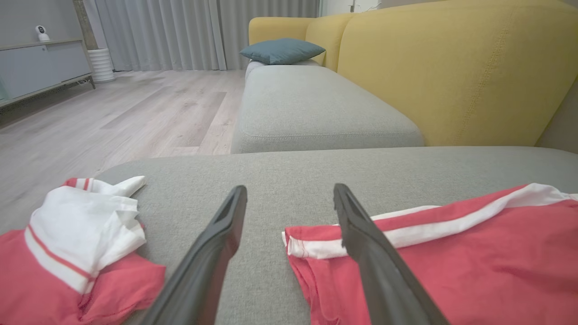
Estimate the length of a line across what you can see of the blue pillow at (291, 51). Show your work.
Real size ≈ 65.5 cm
Endpoints: (240, 51), (324, 51)
Size in pixels = 324 - 240 = 84 px
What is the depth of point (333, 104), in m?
0.71
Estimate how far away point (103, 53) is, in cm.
251.1
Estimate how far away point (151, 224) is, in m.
0.26
